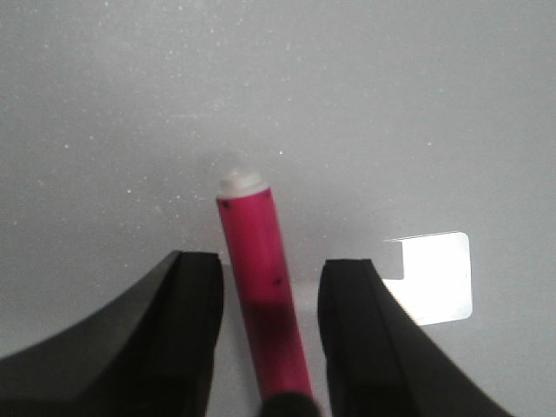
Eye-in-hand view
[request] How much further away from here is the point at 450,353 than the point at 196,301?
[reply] 1.9 in.
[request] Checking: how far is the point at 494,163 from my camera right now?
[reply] 5.2 in.
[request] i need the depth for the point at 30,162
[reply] 4.8 in.
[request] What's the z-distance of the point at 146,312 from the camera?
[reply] 3.1 in.
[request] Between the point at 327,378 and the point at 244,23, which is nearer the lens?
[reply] The point at 327,378.
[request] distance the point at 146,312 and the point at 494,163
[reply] 4.3 in.
